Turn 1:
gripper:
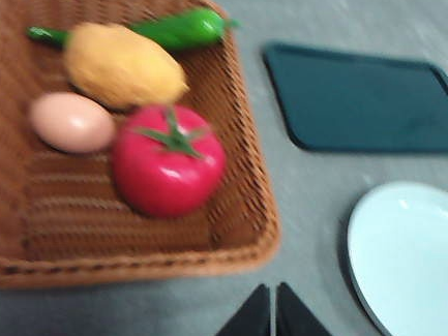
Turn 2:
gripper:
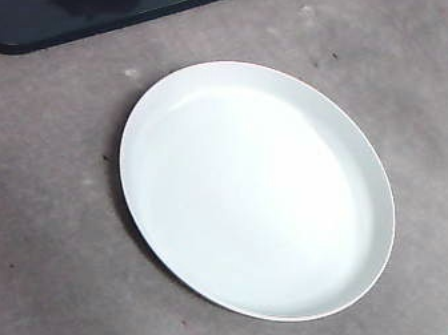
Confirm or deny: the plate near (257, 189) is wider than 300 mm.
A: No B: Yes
A: No
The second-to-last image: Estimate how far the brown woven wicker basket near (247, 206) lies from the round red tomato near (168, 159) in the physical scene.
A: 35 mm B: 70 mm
B: 70 mm
